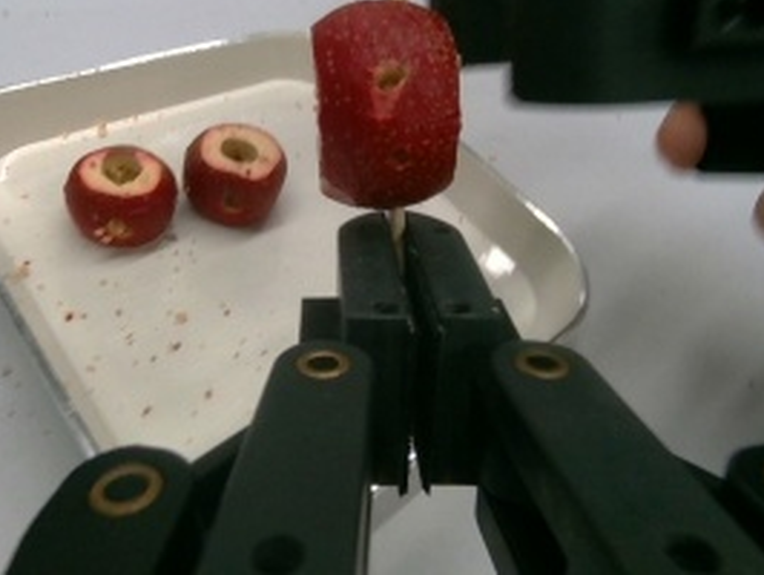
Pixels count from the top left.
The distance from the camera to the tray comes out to 0.16 metres.
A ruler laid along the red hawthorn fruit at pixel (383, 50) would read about 0.03 metres.
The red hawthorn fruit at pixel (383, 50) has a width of 0.02 metres.
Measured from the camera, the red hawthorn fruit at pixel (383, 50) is 0.08 metres away.
